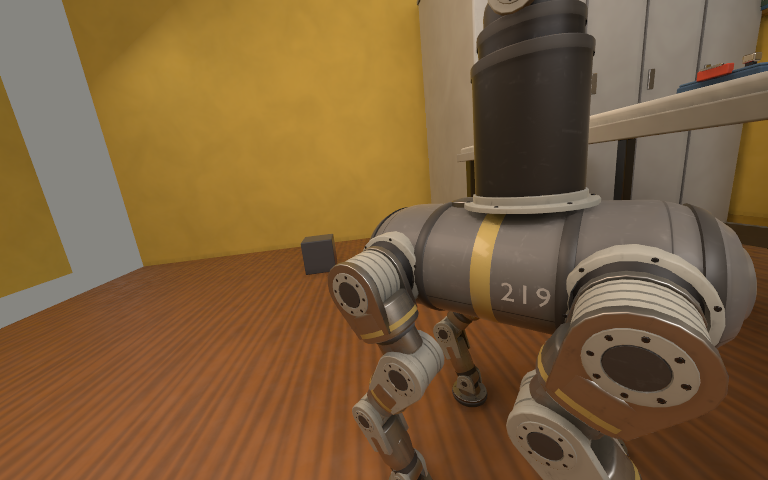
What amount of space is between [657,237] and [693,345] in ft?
0.50

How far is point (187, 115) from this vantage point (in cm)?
262.1

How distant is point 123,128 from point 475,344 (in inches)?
133.38

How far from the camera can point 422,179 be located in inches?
118.10

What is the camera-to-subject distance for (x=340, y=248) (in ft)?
8.98

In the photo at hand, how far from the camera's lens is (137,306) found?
1.80 metres

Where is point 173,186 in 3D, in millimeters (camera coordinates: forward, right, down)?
(2734, -2008, -510)

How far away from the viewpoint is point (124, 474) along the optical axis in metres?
0.70

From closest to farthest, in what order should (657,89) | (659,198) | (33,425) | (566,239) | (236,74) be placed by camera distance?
(566,239) → (33,425) → (657,89) → (659,198) → (236,74)

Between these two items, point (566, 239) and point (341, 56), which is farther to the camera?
point (341, 56)

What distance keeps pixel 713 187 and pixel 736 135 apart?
0.36m

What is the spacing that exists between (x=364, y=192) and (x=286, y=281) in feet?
4.39

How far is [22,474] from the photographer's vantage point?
0.73 meters

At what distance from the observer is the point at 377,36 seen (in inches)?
105.00

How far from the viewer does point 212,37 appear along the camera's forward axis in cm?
251.7

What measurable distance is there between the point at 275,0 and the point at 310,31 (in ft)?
1.20

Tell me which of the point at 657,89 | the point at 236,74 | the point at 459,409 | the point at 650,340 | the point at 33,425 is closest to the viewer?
the point at 650,340

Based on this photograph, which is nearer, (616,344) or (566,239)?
(616,344)

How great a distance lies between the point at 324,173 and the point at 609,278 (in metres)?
2.80

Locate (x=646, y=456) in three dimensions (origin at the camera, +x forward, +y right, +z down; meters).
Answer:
(0.620, 0.568, 0.469)

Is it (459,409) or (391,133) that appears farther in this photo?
(391,133)

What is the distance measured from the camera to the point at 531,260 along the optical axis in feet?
1.22

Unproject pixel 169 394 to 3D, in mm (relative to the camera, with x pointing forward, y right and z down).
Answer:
(972, -728, 524)
